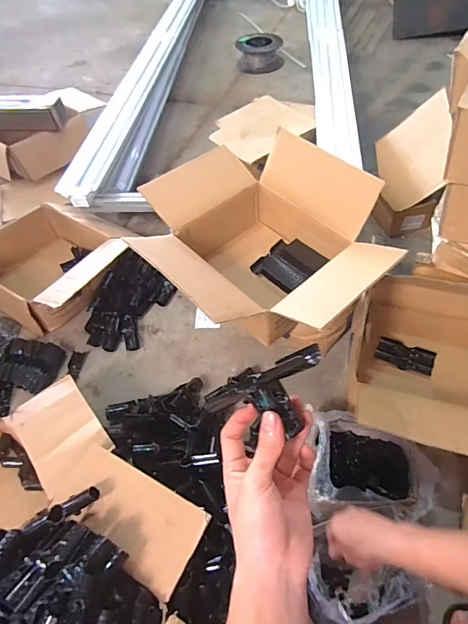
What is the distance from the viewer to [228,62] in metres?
2.183

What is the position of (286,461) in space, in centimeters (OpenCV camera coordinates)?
(5.1, 14.3, 39.6)

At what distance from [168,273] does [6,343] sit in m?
0.622

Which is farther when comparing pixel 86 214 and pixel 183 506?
pixel 86 214

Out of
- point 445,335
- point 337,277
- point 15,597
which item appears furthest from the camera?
point 445,335

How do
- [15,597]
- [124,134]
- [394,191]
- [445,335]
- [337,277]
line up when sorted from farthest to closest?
[124,134]
[394,191]
[445,335]
[337,277]
[15,597]

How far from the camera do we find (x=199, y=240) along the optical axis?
40.30 inches

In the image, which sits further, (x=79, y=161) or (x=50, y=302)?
(x=79, y=161)

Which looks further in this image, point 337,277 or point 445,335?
point 445,335

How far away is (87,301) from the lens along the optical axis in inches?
46.40

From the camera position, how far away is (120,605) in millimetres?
590

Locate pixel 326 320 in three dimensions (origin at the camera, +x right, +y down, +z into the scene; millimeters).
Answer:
(167, 16, 745)

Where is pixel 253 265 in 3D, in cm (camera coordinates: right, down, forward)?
(5.0, -11.4, 105.1)

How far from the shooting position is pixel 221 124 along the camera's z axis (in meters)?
1.541

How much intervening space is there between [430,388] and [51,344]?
925 mm

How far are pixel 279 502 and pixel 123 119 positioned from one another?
148.7 centimetres

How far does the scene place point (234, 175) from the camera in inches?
40.95

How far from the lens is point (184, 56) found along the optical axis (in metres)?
2.208

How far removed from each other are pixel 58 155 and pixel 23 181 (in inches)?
6.67

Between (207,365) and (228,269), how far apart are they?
246 millimetres

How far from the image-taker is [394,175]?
4.317ft

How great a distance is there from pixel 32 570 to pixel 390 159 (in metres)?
1.364

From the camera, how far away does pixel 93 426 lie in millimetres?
811
